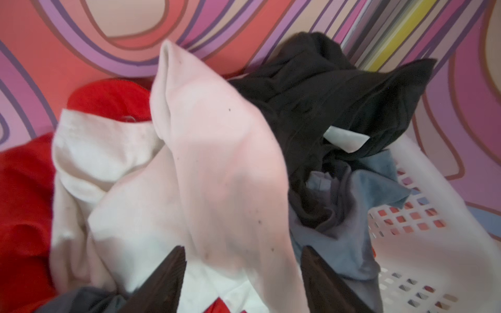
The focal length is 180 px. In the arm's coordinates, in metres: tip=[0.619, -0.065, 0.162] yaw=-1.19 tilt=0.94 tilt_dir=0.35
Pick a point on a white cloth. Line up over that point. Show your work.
White cloth: at (181, 179)
Spot straight below the gripper: (237, 255)
Gap right in the picture ≈ -0.041 m
Gap up in the picture ≈ 0.046 m
Picture right, in the arm's axes = (cos(yaw), sin(yaw)) = (cos(-1.19), sin(-1.19)) = (0.372, -0.928)
Picture up, in the arm's axes = (-sin(yaw), cos(yaw)) = (0.928, 0.372)
Move = gap right × picture right + gap up × picture up = -0.041 × (0.372, -0.928) + 0.046 × (0.928, 0.372) = (0.027, 0.055) m
New position = tip + move = (0.619, -0.065) + (0.027, 0.055) = (0.646, -0.010) m
Distance to move = √(0.027² + 0.055²) = 0.061 m
Lined up to begin with (within 0.02 m)? 0.061 ≥ 0.02, so no
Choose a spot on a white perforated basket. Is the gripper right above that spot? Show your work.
White perforated basket: at (439, 257)
Spot straight below the gripper: (237, 255)
Gap right in the picture ≈ 0.192 m
Gap up in the picture ≈ -0.002 m
Picture right, in the arm's axes = (cos(yaw), sin(yaw)) = (cos(-1.19), sin(-1.19)) = (0.372, -0.928)
Picture up, in the arm's axes = (-sin(yaw), cos(yaw)) = (0.928, 0.372)
Move = gap right × picture right + gap up × picture up = 0.192 × (0.372, -0.928) + (-0.002) × (0.928, 0.372) = (0.070, -0.179) m
New position = tip + move = (0.619, -0.065) + (0.070, -0.179) = (0.689, -0.244) m
Distance to move = √(0.070² + (-0.179)²) = 0.192 m
Lined up (within 0.02 m)? 0.192 ≥ 0.02, so no
